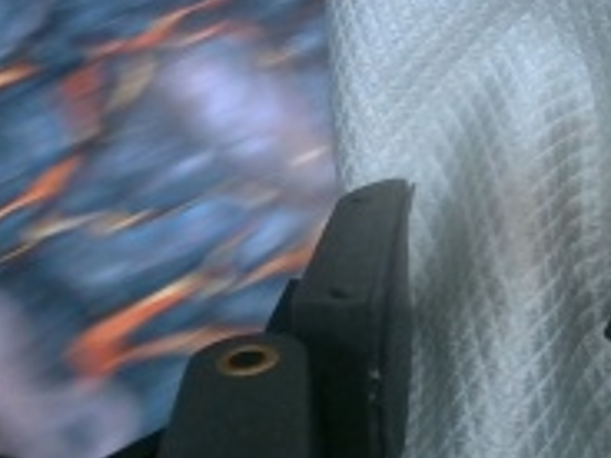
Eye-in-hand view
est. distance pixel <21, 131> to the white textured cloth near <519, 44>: 9 cm
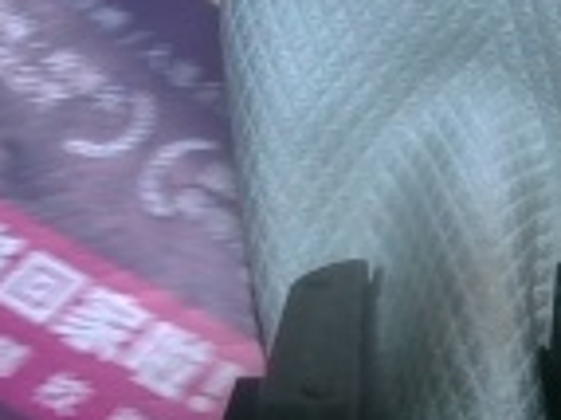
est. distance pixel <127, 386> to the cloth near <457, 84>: 6 cm
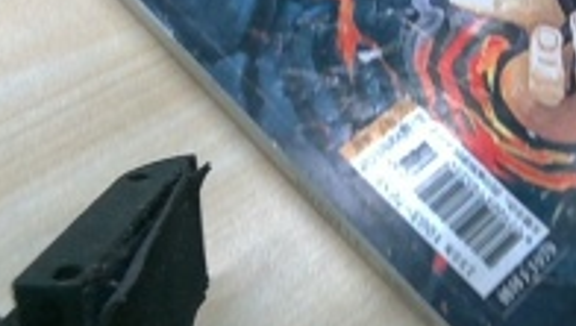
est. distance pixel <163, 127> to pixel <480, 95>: 7 cm
